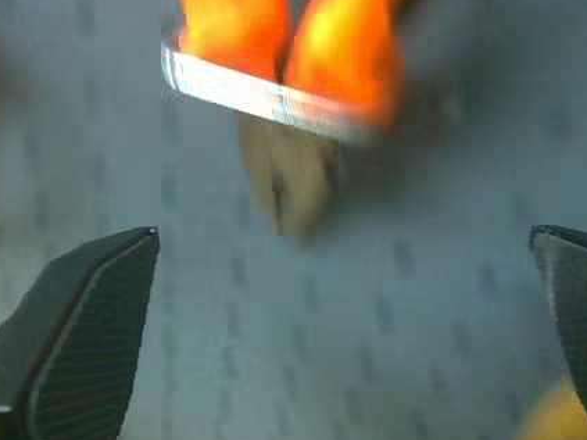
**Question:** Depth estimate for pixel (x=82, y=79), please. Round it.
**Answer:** roughly 15 cm

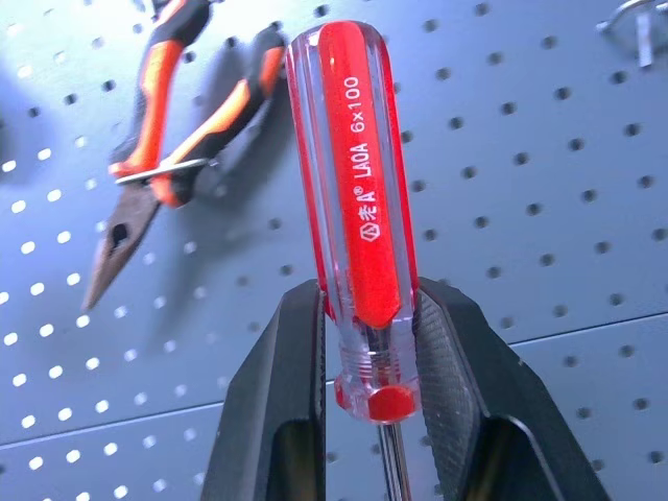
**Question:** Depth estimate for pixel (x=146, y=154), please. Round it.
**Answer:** roughly 17 cm

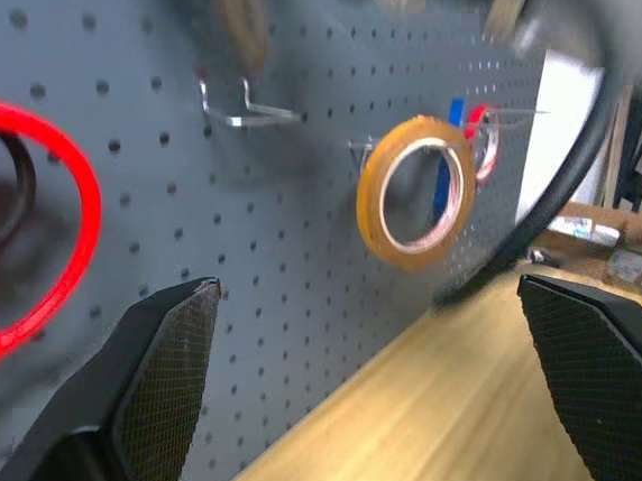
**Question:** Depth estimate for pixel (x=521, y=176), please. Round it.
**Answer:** roughly 62 cm

